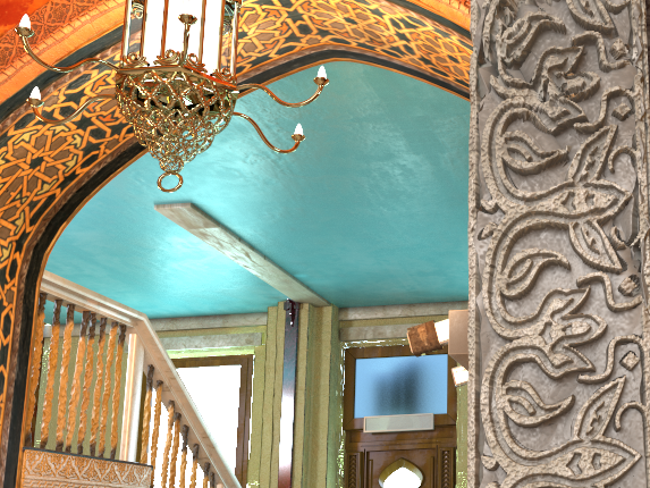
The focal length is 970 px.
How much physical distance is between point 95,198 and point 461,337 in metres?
4.97

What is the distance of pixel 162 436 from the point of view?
13.7 metres

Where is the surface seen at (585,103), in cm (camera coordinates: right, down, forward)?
(33, -19, 125)

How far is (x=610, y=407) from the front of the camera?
1.11 meters

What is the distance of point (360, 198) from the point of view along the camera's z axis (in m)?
9.20

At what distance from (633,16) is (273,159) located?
23.7 feet

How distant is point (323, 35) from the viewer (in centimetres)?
631

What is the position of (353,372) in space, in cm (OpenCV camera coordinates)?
(38, 170, 1307)

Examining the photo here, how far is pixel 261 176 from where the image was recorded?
882 cm

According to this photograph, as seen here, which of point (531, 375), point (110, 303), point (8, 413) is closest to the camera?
point (531, 375)

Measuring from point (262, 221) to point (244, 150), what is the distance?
5.77ft

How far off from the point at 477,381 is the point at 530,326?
9cm

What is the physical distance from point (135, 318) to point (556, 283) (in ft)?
22.6

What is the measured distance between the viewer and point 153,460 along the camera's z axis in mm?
8085

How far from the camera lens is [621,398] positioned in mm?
1120

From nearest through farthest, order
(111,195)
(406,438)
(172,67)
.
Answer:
(172,67), (111,195), (406,438)

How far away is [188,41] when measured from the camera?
382 centimetres

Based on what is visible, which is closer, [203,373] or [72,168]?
[72,168]

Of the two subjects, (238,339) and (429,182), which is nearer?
(429,182)

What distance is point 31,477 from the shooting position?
21.3 feet

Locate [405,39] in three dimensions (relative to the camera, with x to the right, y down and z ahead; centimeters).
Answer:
(45, -119, 585)

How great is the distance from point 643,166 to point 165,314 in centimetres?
1287

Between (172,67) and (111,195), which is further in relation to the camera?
(111,195)
